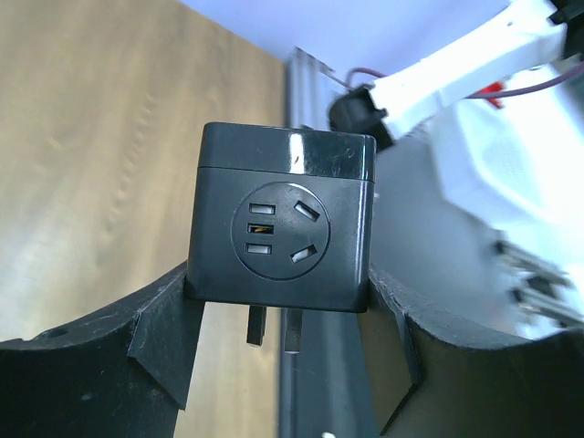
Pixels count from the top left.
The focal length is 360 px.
measured depth of point (280,17) (mm)	646
depth of point (523,66) (mm)	376
straight-line distance point (357,197) to point (43,318) (mm)	278
point (457,137) distance from viewpoint (mm)	704
point (320,34) distance from lens (mm)	676
which farther point (357,197) vs point (43,318)	point (43,318)
point (273,237) camera distance (mm)	112
